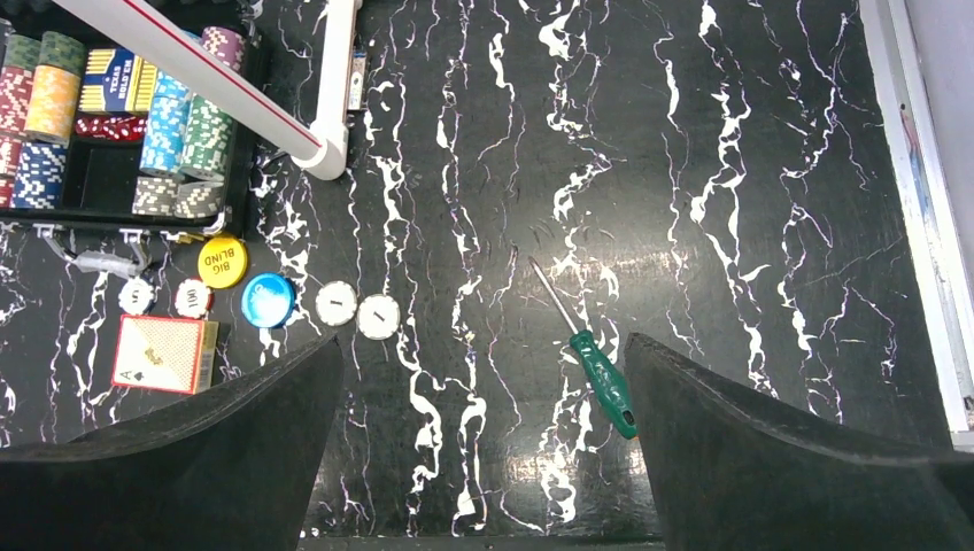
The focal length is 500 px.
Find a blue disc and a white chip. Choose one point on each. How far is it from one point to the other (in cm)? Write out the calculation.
Blue disc: at (269, 292), depth ≈ 45.2 cm
White chip: at (194, 295), depth ≈ 47.1 cm
Difference in the image plane ≈ 8.1 cm
Depth difference = 47.1 - 45.2 = 1.9 cm
Straight-line distance = sqrt(difference in the image plane^2 + depth difference^2) = sqrt(8.1^2 + 1.9^2) = 8.3 cm
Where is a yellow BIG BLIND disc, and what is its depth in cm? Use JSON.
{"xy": [221, 264], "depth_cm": 46.7}
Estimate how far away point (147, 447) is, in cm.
6.8
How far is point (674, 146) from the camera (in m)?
0.402
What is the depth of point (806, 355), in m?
0.363
